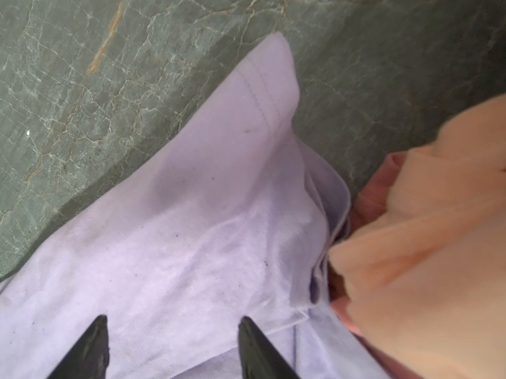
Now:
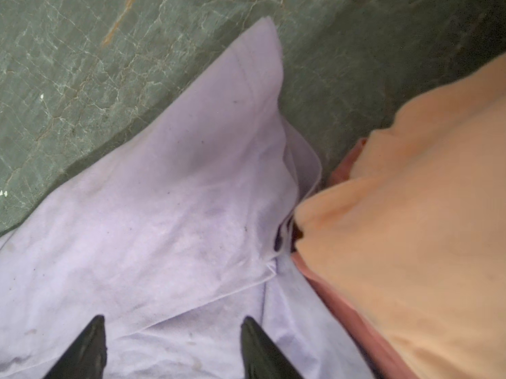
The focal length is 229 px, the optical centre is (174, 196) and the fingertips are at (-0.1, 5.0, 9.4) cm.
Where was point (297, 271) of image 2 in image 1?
[341, 323]
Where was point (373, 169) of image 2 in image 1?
[430, 205]
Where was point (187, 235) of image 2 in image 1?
[201, 277]
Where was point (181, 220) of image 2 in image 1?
[192, 261]
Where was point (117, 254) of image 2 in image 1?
[123, 302]
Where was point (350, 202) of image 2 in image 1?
[410, 252]
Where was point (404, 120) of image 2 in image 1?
[453, 138]
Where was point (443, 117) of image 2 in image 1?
out of view
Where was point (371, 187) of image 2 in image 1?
[438, 235]
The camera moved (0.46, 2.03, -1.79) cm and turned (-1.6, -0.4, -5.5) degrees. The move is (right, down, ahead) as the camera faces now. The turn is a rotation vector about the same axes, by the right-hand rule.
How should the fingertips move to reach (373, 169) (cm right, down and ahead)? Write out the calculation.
Match in image 1: (430, 205)
Lens distortion: small
With the camera's turn undone = (430, 205) rotated by (1.6, 0.4, 5.5) degrees = (431, 223)
Disparity in x = 431 - 373 = 58 px
Pixels from centre = 431 - 174 = 257 px
Depth = (focal length * move right - pixels from centre * move ahead) / disparity = (229 * 0.46 - 257 * (-1.79)) / 58 = (105.34 - (-460.03)) / 58 = 565.37 / 58 = 9.7 cm
Right of the camera = (x - centre x) * depth / focal length = (373 - 174) * 9.7 / 229 = 8.4 cm
Down from the camera = (y - centre y) * depth / focal length = (169 - 196) * 9.7 / 229 = -1.1 cm
From the fingertips = (right, down, depth) - fingertips = (8.4, -1.1, 9.7) - (-0.1, 5.0, 9.4) = (8.5, -6.1, 0.3) cm
Would the fingertips close on that exact spot? no
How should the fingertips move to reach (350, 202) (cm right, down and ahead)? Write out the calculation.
Match in image 1: (410, 252)
Lens distortion: small
With the camera's turn undone = (410, 252) rotated by (1.6, 0.4, 5.5) degrees = (405, 268)
Disparity in y = 268 - 202 = 66 px
Pixels from centre = 268 - 196 = 72 px
Depth = (focal length * move down - pixels from centre * move ahead) / disparity = (229 * 2.03 - 72 * (-1.79)) / 66 = (464.87 - (-128.88)) / 66 = 593.75 / 66 = 9.0 cm
Right of the camera = (x - centre x) * depth / focal length = (350 - 174) * 9.0 / 229 = 6.9 cm
Down from the camera = (y - centre y) * depth / focal length = (202 - 196) * 9.0 / 229 = 0.2 cm
From the fingertips = (right, down, depth) - fingertips = (6.9, 0.2, 9.0) - (-0.1, 5.0, 9.4) = (7.0, -4.8, -0.4) cm
Would the fingertips close on that exact spot? no
